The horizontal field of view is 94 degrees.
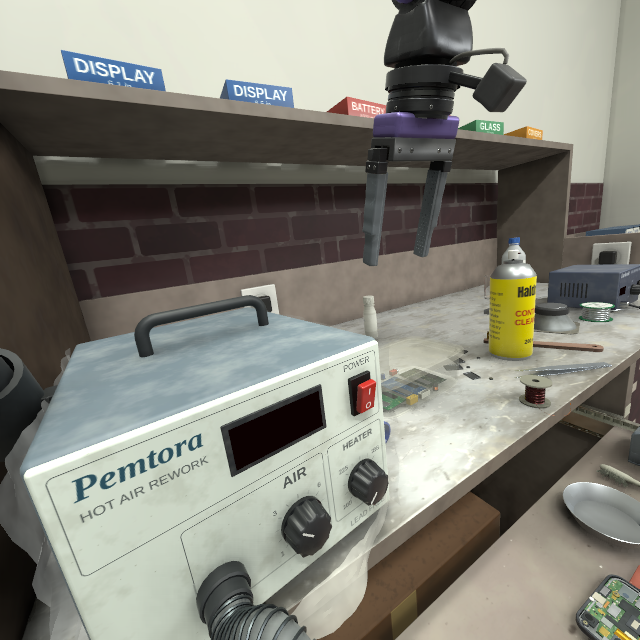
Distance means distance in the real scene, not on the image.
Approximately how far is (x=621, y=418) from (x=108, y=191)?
97.8cm

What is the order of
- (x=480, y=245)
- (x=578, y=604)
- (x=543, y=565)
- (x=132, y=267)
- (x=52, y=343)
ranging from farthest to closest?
1. (x=480, y=245)
2. (x=132, y=267)
3. (x=52, y=343)
4. (x=543, y=565)
5. (x=578, y=604)

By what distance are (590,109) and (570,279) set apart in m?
1.358

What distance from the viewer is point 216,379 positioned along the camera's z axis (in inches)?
6.62

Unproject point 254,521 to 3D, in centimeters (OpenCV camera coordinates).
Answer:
(-3.7, 11.3, 16.7)

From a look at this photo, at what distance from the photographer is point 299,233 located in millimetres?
759

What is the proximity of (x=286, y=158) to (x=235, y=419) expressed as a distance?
25.66 inches

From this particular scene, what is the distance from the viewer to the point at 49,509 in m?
0.113

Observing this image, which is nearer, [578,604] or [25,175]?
[578,604]

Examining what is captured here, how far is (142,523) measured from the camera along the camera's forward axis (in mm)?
133

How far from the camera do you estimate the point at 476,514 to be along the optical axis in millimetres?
528

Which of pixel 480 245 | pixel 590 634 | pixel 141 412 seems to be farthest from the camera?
pixel 480 245

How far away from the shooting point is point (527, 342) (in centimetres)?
46.9

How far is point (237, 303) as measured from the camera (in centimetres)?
26.3

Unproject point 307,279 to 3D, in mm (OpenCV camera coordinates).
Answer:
(-32, -105, 767)

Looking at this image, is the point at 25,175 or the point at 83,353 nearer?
the point at 83,353

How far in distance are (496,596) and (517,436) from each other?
5.88 inches

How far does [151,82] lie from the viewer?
1.280ft

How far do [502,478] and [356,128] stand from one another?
0.835m

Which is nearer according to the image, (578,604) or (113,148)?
(578,604)

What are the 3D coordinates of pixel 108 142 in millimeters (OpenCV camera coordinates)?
(-335, -281, 470)

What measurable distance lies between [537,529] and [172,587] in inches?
15.40

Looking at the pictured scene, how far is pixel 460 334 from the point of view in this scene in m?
0.633
